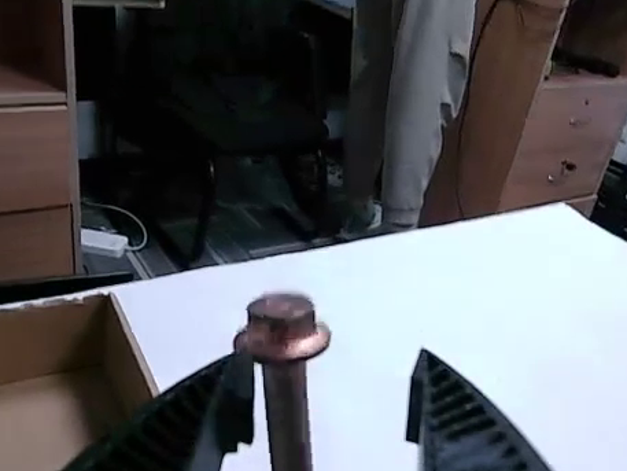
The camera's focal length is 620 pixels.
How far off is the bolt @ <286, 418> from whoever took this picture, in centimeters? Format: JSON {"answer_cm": 11.7}
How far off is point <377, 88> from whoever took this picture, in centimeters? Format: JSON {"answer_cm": 171.4}
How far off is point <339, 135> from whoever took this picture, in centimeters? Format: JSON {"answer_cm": 254.3}
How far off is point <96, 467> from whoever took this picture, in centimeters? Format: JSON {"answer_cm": 9.1}
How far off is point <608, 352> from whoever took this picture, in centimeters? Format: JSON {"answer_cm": 47.4}
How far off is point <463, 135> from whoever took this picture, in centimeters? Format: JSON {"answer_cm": 194.9}
